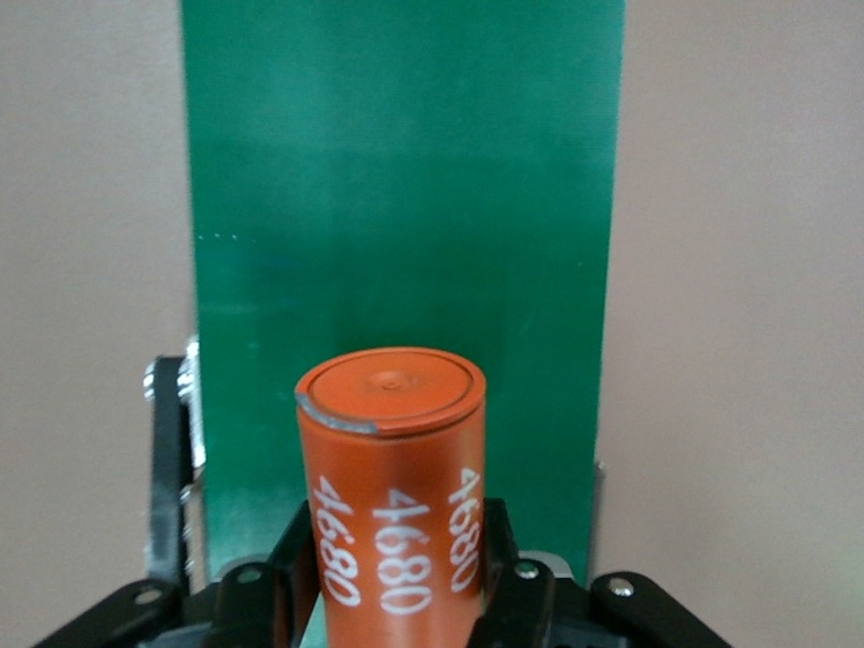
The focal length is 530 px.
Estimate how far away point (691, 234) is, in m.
0.282
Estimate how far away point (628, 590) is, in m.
0.104
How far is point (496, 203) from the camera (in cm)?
18.4
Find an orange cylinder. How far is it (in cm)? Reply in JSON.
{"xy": [392, 419], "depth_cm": 10.9}
